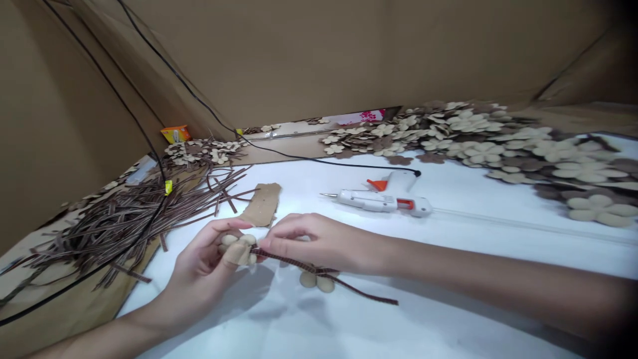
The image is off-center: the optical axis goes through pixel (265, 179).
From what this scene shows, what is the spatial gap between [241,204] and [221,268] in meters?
0.165

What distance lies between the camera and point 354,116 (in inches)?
20.63

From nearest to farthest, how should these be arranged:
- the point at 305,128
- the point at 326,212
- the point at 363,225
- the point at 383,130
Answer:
the point at 363,225, the point at 326,212, the point at 383,130, the point at 305,128

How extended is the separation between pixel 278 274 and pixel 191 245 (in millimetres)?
117

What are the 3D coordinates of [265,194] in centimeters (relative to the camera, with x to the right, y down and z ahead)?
(0.0, 4.0, 30.7)

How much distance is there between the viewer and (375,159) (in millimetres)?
353

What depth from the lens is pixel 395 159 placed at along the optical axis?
0.329 metres

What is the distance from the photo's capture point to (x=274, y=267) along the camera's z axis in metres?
0.196

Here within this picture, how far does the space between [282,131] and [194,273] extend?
1.873 ft

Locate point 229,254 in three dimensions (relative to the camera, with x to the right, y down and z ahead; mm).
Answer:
(-35, 95, 149)

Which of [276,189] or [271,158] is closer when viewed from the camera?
[276,189]

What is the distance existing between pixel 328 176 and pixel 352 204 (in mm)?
105

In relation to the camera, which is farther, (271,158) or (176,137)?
(176,137)

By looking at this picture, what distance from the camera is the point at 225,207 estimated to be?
0.303 metres

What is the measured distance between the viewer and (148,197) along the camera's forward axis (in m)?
0.345

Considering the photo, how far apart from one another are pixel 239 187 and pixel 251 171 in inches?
2.86

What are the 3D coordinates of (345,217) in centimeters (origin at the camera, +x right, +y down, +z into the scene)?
(11.9, 7.6, 23.6)

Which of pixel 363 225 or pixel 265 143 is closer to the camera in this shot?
pixel 363 225

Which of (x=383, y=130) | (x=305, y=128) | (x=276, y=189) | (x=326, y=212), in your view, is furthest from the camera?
(x=305, y=128)

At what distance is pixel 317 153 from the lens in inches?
16.05

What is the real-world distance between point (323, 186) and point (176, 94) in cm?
51.0

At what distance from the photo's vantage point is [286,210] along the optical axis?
26.9 cm

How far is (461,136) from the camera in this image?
32.3cm
